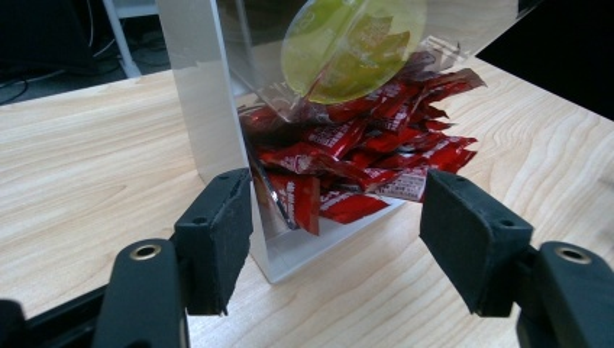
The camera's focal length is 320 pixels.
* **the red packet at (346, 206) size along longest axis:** 3 centimetres
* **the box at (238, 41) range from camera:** 13 centimetres
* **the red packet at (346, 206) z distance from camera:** 15 centimetres
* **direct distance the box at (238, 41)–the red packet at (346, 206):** 9 centimetres
